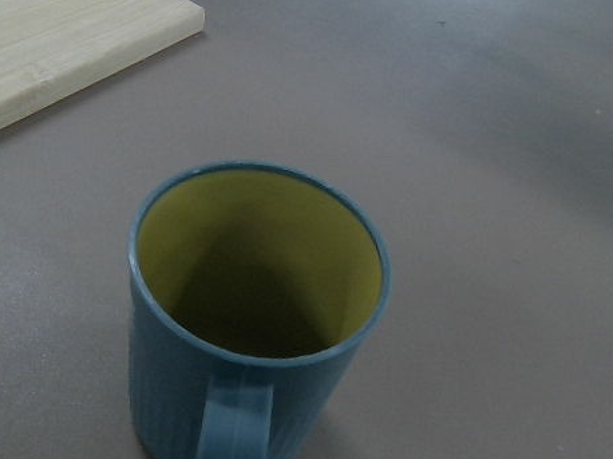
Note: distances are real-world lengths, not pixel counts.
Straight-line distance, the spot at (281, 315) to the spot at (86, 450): 93 millimetres.
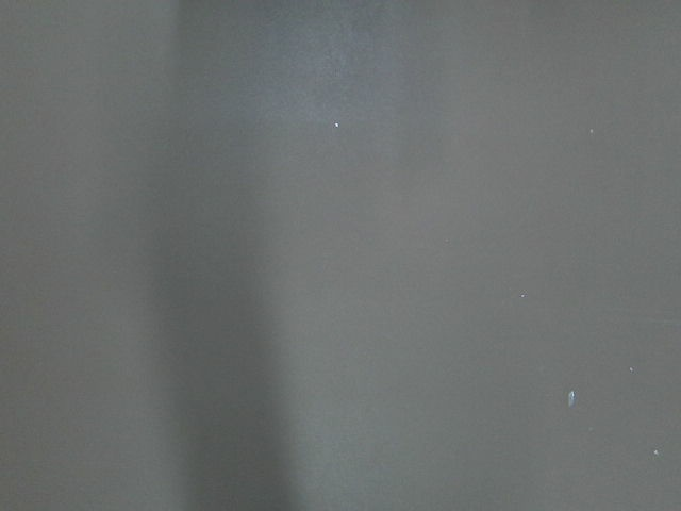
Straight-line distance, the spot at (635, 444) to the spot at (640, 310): 118 millimetres.
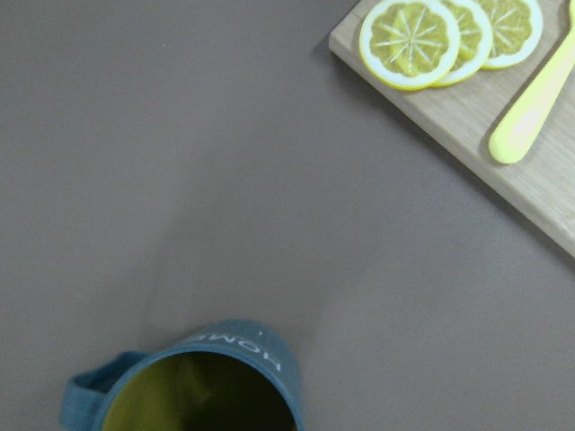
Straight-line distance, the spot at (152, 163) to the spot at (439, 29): 195 millimetres.
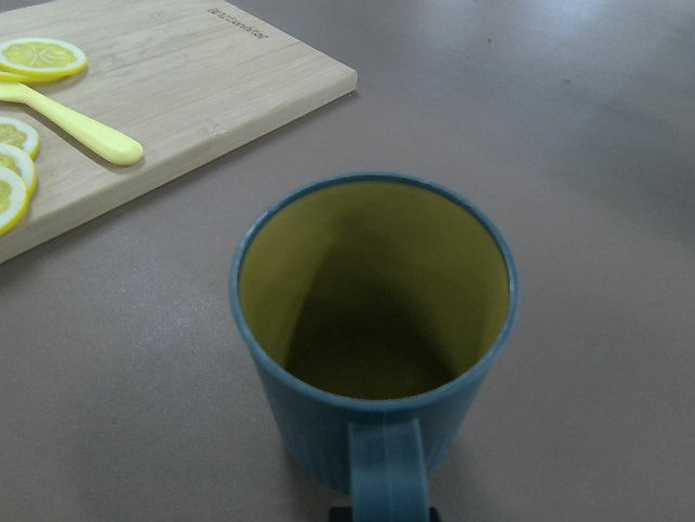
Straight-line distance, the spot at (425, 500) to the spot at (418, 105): 366 millimetres.
